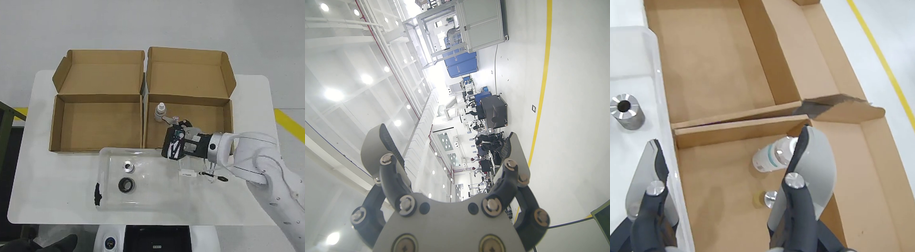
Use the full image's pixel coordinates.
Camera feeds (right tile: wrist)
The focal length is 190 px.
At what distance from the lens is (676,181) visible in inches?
7.58

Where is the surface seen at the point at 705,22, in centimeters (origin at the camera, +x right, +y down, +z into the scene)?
(-11.9, -21.6, 38.9)

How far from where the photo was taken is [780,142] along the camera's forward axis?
25.5 cm

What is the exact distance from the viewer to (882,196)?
0.419 metres

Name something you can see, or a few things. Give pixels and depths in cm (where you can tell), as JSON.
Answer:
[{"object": "clear tray", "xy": [656, 54]}, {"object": "cardboard box", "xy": [711, 194], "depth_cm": 28.5}]

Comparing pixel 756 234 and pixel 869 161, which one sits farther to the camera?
pixel 869 161

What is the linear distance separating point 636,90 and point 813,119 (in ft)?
0.980

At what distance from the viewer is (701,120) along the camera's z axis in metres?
0.255

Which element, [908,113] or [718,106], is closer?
[718,106]

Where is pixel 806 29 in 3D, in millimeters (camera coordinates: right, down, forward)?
(107, -240, 499)

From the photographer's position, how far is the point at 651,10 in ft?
1.152

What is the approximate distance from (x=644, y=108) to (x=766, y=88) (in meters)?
0.229

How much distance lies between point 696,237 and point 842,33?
178.1 cm

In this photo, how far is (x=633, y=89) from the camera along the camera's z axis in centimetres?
29.5

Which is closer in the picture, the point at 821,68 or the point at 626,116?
the point at 626,116

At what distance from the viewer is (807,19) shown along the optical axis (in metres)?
0.538

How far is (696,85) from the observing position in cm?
33.7

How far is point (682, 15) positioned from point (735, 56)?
137mm
